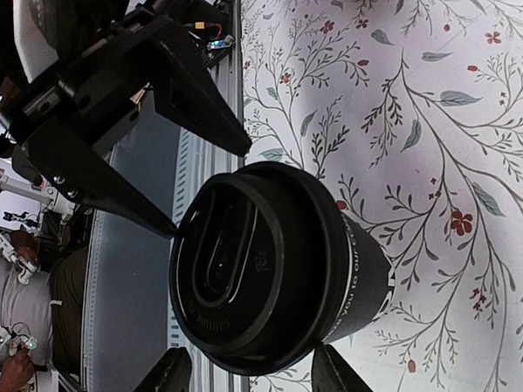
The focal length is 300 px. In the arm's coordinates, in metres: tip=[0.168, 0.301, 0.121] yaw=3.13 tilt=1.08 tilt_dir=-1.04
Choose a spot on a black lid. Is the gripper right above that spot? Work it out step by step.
Black lid: at (256, 290)
Where the gripper would land: (255, 359)
Gap right in the image ~ 0.003 m
Gap up in the image ~ 0.025 m
Image right, in the arm's axes = (cos(yaw), sin(yaw)) = (cos(3.13), sin(3.13)) = (-1.000, 0.012)
Image up, in the arm's axes = (-sin(yaw), cos(yaw)) = (-0.012, -1.000)
Move = gap right * image right + gap up * image up = 0.003 * (-1.000, 0.012) + 0.025 * (-0.012, -1.000) = (-0.003, -0.025) m
Target = tip + move = (0.168, 0.301) + (-0.003, -0.025) = (0.165, 0.276) m
Distance to move = sqrt((-0.003)**2 + (-0.025)**2) = 0.025 m
Lined up (within 0.02 m)? 0.025 >= 0.02, so no
